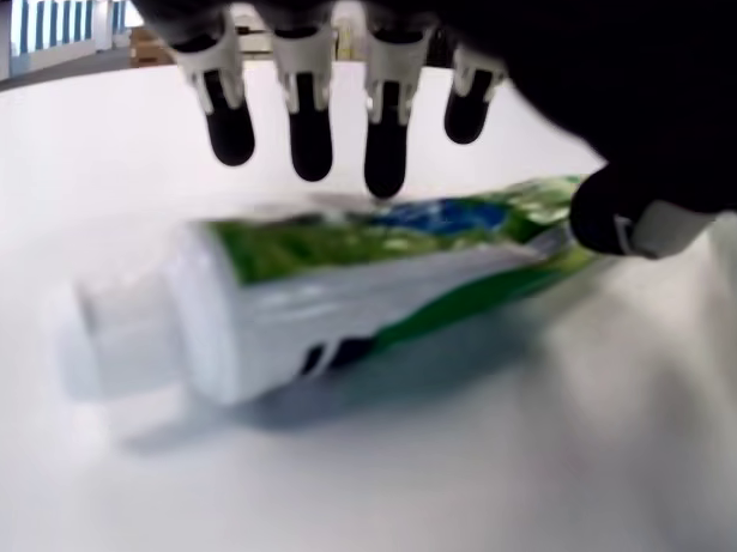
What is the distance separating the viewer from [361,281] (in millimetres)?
67

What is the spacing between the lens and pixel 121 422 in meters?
0.07

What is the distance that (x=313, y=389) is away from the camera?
3.03 inches

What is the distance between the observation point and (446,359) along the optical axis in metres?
0.09

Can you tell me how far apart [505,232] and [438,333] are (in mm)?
23

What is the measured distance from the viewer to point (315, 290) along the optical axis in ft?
0.20

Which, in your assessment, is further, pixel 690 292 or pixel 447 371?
pixel 690 292

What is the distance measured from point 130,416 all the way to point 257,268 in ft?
0.11

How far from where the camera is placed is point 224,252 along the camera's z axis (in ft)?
0.20

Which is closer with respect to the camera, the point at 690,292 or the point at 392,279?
the point at 392,279

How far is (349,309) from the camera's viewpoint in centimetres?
6.5

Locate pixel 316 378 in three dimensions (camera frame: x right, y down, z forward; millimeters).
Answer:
(-8, 16, 79)

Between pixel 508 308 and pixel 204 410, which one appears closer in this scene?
pixel 204 410

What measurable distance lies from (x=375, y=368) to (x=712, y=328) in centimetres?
8.7

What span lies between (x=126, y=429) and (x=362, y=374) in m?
0.04

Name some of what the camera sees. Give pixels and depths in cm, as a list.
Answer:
- tube [346, 280]: 6.6 cm

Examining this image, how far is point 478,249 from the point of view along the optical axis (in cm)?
8.4

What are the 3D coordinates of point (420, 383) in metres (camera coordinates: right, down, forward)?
(0.008, 0.017, 0.080)
